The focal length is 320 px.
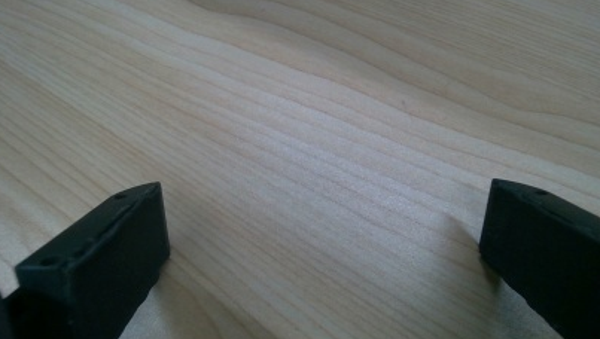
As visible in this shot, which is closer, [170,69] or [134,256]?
[134,256]

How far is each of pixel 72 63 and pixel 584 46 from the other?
8.33 inches

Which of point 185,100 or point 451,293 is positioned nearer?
point 451,293

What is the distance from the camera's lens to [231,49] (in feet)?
0.434

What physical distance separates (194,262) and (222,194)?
0.022 m

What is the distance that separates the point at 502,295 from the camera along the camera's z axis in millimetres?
92

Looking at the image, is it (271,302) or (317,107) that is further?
(317,107)

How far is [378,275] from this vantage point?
0.307 feet

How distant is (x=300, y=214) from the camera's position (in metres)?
0.101

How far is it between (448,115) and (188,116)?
0.314 feet

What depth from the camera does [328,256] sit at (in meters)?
0.096

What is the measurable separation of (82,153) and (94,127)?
1.1cm

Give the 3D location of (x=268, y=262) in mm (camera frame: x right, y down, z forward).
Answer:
(-9, 27, 94)

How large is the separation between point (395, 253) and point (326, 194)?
0.027 metres

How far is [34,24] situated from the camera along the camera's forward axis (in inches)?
5.37

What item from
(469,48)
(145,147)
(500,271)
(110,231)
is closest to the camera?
(110,231)

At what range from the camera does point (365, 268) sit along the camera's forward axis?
9.4 cm

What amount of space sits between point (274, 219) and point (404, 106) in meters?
0.064

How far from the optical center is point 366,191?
105mm

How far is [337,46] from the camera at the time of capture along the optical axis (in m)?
0.134

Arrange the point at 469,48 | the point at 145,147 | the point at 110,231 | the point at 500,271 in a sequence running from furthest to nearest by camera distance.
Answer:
1. the point at 469,48
2. the point at 145,147
3. the point at 500,271
4. the point at 110,231

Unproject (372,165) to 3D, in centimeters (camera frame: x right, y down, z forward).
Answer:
(2.5, -0.1, 10.9)

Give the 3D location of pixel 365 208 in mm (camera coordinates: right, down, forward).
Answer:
(21, 12, 103)
